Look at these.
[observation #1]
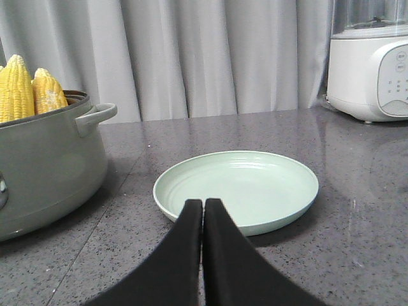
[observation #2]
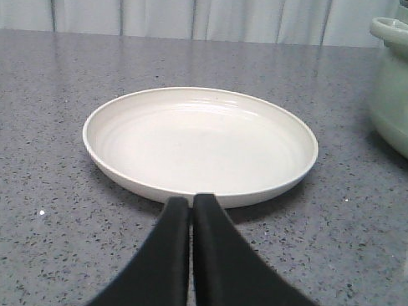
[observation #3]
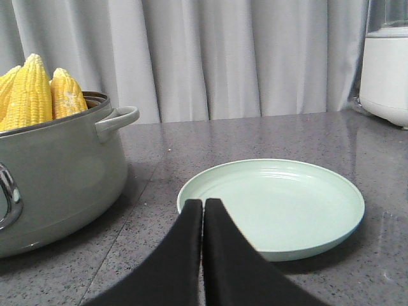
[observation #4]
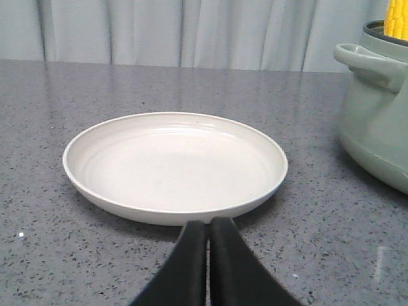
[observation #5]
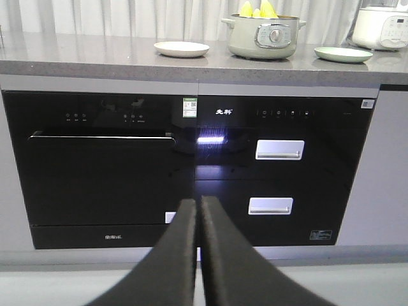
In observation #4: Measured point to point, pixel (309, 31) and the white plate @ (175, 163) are 50 centimetres apart.
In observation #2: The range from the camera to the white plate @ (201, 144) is 38 centimetres.
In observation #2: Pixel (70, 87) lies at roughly 50 centimetres from the camera.
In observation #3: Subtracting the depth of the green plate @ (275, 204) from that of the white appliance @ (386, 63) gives 21 centimetres.
